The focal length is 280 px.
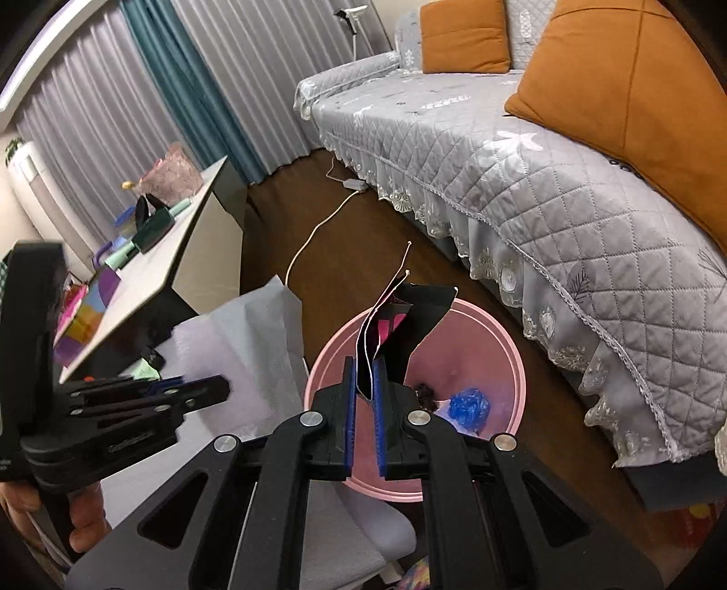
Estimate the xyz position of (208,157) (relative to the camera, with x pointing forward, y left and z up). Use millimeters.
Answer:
(1662, 1161, 1053)

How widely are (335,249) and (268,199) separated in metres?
0.923

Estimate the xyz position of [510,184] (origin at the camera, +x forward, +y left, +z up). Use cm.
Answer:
(29.1, -18.0, 14.1)

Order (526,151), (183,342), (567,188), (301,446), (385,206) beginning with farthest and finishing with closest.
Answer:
(385,206) > (526,151) > (567,188) > (183,342) > (301,446)

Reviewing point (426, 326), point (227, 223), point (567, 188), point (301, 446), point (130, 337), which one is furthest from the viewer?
point (227, 223)

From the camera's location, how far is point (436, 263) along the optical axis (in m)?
0.765

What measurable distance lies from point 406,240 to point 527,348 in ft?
1.672

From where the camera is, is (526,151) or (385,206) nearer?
(526,151)

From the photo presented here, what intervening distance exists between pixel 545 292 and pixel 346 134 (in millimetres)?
867

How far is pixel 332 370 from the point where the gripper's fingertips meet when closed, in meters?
0.236

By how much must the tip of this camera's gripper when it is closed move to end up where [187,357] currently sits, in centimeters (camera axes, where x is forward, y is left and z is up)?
(3.1, 12.1, -0.4)

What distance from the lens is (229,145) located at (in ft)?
5.535

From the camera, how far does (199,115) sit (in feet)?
4.675

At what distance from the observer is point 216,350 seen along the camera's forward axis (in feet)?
0.556

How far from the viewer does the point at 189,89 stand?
126.3cm

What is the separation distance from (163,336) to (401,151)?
0.623m

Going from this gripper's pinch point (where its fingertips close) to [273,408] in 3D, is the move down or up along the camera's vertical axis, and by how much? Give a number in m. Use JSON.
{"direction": "down", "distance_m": 0.096}

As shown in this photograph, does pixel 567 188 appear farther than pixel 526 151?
No

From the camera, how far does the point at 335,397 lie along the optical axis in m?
0.088

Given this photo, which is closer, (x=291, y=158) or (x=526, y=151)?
(x=526, y=151)

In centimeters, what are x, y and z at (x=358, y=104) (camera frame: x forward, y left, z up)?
(79.0, 1.8, 66.4)

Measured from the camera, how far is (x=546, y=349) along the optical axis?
0.362 meters

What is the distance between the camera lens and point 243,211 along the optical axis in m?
1.104

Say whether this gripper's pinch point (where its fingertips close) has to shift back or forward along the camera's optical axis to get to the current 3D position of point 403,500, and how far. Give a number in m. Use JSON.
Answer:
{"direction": "forward", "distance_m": 0.075}

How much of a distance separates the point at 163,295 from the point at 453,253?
0.632 meters

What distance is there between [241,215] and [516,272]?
1.050 meters

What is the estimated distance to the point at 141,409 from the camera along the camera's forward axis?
92 mm
